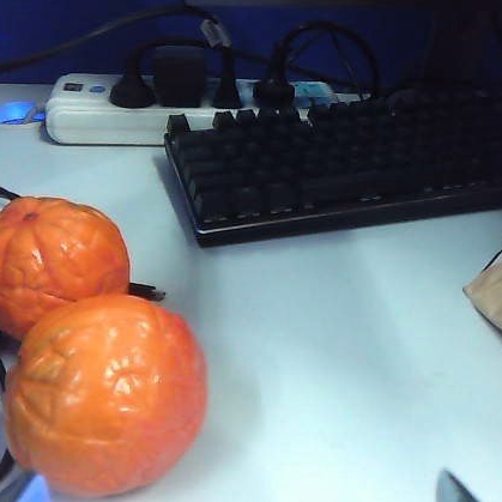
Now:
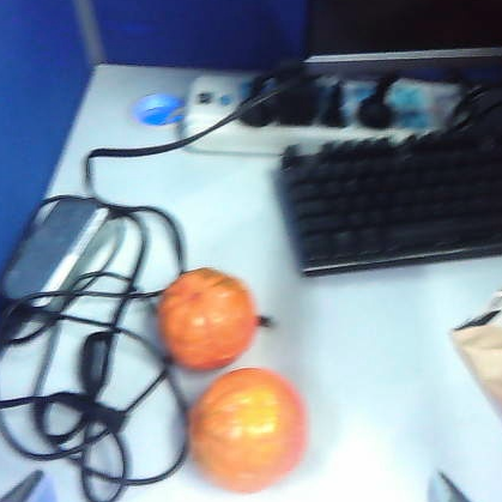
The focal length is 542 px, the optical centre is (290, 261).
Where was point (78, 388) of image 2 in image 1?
out of view
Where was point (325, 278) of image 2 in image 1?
[227, 248]
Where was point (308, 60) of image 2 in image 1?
out of view
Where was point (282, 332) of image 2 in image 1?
[174, 305]
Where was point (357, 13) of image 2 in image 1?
out of view
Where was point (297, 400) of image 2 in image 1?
[187, 334]
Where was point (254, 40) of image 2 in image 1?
[134, 48]
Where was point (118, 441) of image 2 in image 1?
out of view
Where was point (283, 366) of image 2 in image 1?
hidden
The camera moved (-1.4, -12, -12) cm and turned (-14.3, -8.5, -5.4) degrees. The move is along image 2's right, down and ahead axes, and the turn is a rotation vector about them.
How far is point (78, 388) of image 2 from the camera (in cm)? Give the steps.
In image 1: out of view, so can't triangulate
Estimated depth ≈ 40.8 cm
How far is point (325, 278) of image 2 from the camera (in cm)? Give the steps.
In image 1: (227, 248)
Lens distortion: small
Corrected for the turn = (227, 248) rotated by (14.3, 8.5, 5.4) degrees = (315, 107)
Shift in y = 107 - 278 = -171 px
Pixels from centre = 107 - 261 = -154 px
Depth = (focal length × move down - pixels from centre × move ahead) / shift = (542 × (-12) - (-154) × (-12)) / (-171) = (-6504 - 1848) / (-171) = -8352 / (-171) = 48.8 cm
